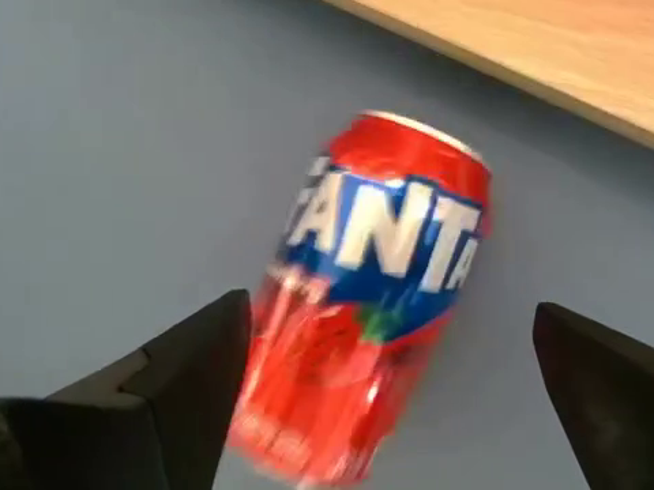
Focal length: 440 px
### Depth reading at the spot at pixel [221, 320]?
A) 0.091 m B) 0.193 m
A

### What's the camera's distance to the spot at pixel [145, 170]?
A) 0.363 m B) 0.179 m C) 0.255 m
C

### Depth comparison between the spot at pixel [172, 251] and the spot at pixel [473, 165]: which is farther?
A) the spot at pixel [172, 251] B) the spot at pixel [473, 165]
A

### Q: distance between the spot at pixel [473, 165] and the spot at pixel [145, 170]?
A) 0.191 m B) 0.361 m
A

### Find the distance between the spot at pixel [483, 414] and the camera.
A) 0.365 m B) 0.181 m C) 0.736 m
B

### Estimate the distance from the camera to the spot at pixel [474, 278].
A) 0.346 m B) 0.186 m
B

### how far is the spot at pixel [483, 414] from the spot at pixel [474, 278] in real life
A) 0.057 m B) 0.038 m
A

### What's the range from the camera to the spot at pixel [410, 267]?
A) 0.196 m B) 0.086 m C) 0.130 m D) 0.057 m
C

